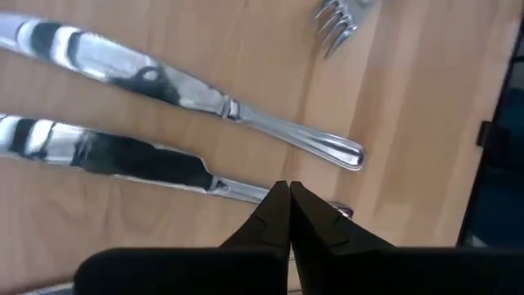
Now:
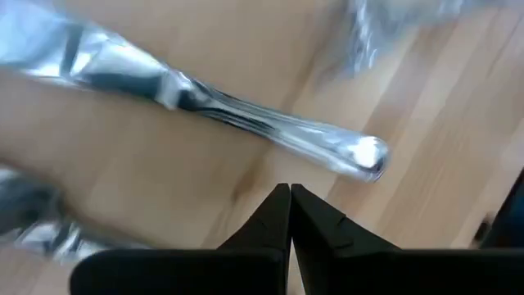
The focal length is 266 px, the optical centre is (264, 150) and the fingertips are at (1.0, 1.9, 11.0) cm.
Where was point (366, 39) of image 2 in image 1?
[348, 20]
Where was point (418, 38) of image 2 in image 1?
[384, 5]
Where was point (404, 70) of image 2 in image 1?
[379, 33]
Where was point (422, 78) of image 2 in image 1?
[395, 33]
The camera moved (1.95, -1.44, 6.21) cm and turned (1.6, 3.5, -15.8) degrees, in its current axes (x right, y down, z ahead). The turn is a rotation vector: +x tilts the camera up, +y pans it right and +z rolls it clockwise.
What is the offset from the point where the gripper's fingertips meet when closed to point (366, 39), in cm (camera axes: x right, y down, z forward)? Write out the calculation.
Same point in image 1: (348, 20)
Lens distortion: small
Corrected for the turn = (348, 20) rotated by (-1.6, -3.5, 15.8) degrees = (360, 56)
Disparity in y = 56 - 39 = 17 px
Pixels from centre = 56 - 150 = -94 px
Depth = (focal length * move down - pixels from centre * move ahead) / disparity = (266 * (-1.44) - (-94) * 6.21) / 17 = (-383.04 - (-583.74)) / 17 = 200.7 / 17 = 11.8 cm
Right of the camera = (x - centre x) * depth / focal length = (366 - 264) * 11.8 / 266 = 4.5 cm
Down from the camera = (y - centre y) * depth / focal length = (39 - 150) * 11.8 / 266 = -4.9 cm
From the fingertips = (right, down, depth) - fingertips = (4.5, -4.9, 11.8) - (1.0, 1.9, 11.0) = (3.5, -6.8, 0.8) cm
Between the fingers? no
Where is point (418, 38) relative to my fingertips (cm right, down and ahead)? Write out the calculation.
Same point in image 1: (384, 5)
Lens distortion: small
Corrected for the turn = (384, 5) rotated by (-1.6, -3.5, 15.8) degrees = (396, 53)
Disparity in x = 396 - 418 = -22 px
Pixels from centre = 396 - 264 = 132 px
Depth = (focal length * move right - pixels from centre * move ahead) / disparity = (266 * 1.95 - 132 * 6.21) / (-22) = (518.7 - 819.72) / (-22) = -301.02 / (-22) = 13.7 cm
Right of the camera ≈ 8.1 cm
Down from the camera ≈ -5.8 cm
From the fingertips = (right, down, depth) - fingertips = (8.1, -5.8, 13.7) - (1.0, 1.9, 11.0) = (7.1, -7.7, 2.7) cm
Between the fingers? no
